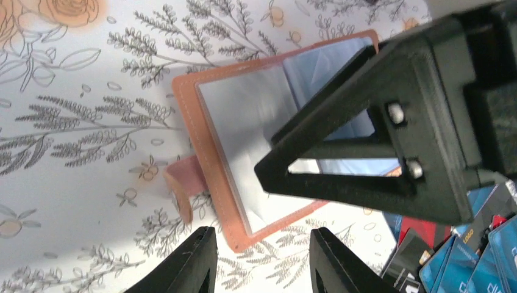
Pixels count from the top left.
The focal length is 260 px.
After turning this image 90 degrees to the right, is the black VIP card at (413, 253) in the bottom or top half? Bottom.
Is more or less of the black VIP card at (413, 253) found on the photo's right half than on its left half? More.
